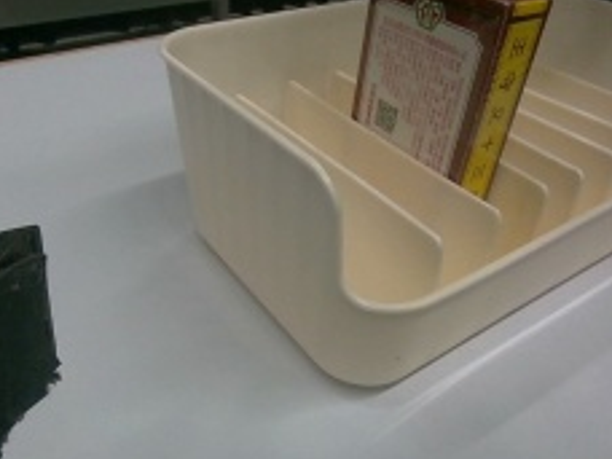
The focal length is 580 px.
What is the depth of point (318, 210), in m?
0.17
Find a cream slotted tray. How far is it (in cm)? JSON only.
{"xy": [358, 299], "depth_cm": 17.5}
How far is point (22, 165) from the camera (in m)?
0.33
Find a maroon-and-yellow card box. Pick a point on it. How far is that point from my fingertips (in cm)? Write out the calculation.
Where the fingertips would meet: at (331, 269), depth ≈ 11.4 cm
Maroon-and-yellow card box: at (444, 57), depth ≈ 21.0 cm
Ahead = object depth − fingertip depth = 21.0 − 11.4 = 9.6 cm
Right of the fingertips ≈ 4.9 cm
Down from the fingertips ≈ -7.0 cm
Straight-line distance = √(ahead² + right² + down²) = √(9.6² + 4.9² + (-7.0)²) = 12.9 cm
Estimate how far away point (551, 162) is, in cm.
23.5
